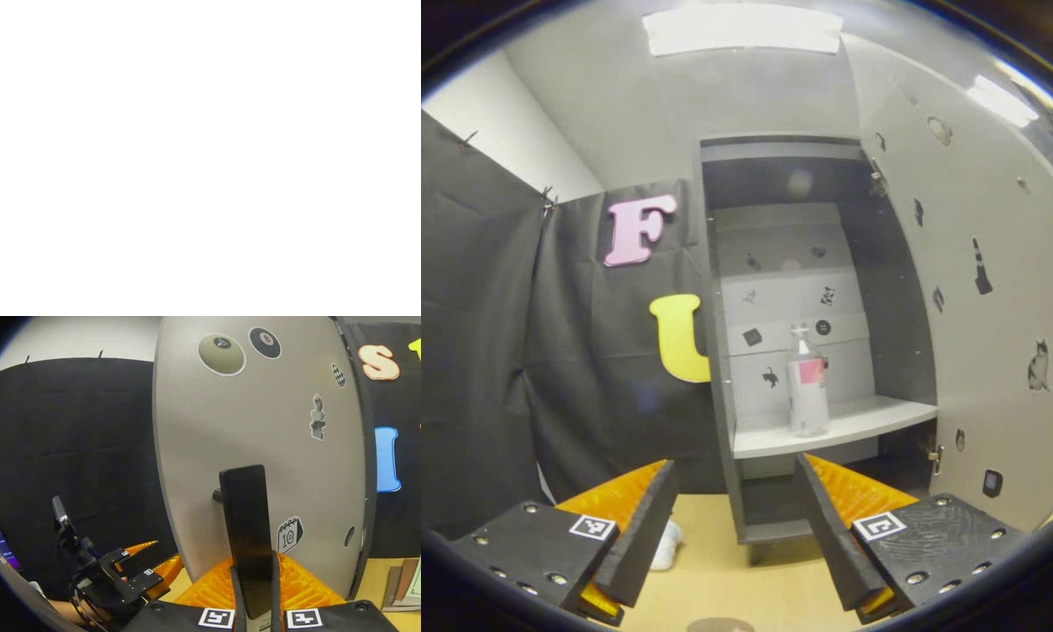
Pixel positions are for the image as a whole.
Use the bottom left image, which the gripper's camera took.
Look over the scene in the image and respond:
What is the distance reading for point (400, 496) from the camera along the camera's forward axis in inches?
19.58

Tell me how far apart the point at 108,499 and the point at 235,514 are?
782mm

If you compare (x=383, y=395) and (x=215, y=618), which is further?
(x=383, y=395)

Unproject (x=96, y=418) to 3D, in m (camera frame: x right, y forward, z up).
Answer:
(-0.483, 0.727, 0.262)

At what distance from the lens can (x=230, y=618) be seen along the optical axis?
0.060 metres

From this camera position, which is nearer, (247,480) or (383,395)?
(247,480)

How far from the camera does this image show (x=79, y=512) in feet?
2.212

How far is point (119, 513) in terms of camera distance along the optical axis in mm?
769

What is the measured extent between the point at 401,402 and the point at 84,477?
1208 mm

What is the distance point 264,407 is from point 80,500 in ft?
2.610

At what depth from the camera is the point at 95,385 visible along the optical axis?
70.3 cm

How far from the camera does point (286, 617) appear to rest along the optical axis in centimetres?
5.6

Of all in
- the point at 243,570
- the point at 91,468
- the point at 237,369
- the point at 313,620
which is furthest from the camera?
the point at 91,468

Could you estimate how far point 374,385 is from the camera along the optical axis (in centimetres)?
48.6

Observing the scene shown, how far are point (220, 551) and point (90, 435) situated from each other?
0.815 m

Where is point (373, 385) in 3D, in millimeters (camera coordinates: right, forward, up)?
(548, 493, 379)

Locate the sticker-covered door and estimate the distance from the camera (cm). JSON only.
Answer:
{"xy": [258, 429], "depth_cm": 14.5}

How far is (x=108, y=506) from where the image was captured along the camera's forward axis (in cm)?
74.9
